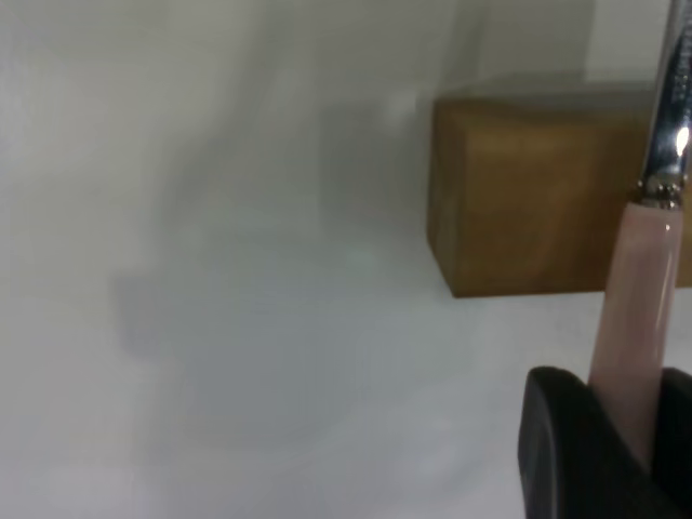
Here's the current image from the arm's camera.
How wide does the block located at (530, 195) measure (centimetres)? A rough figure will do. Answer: 4cm
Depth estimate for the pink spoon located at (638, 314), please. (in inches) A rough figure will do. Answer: Around 4in.
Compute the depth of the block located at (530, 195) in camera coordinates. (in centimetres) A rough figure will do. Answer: Approximately 11cm.
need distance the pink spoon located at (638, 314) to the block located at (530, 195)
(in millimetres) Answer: Around 26mm, point to point.
